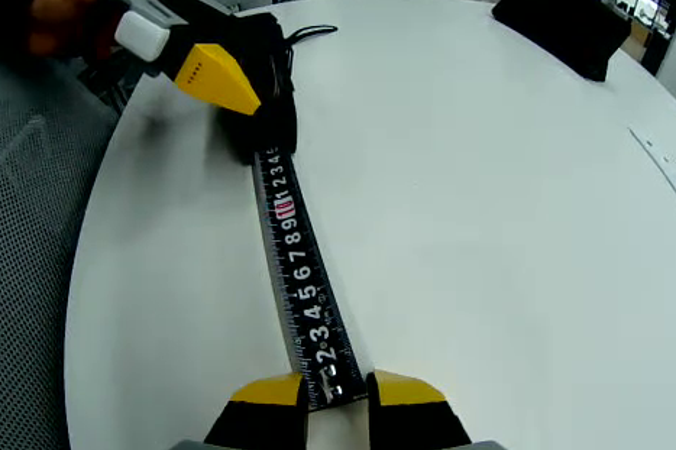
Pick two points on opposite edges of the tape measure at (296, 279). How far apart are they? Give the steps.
True size ≈ 2.5 cm
Edge pixels: (274, 287), (325, 270)
Apparent size = √((325 - 274)² + (287 - 270)²) = 54 px
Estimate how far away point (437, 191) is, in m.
0.181
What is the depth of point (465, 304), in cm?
14.2
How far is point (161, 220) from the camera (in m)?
0.178
